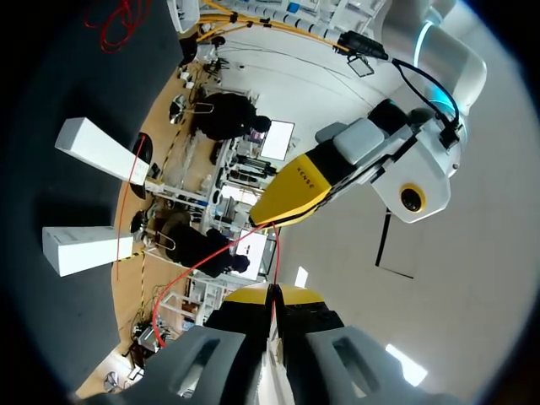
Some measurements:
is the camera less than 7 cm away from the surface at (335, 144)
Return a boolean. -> false
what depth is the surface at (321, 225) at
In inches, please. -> 140 in
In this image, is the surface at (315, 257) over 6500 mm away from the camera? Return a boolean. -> false
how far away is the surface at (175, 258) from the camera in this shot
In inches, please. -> 56 in
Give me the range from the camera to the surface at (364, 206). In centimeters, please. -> 224 cm
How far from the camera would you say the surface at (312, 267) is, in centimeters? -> 331 cm
